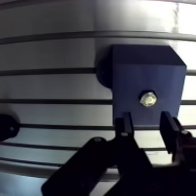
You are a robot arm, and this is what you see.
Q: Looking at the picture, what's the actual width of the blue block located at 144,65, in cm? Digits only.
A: 7.4
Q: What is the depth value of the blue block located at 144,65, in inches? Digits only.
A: 7.4
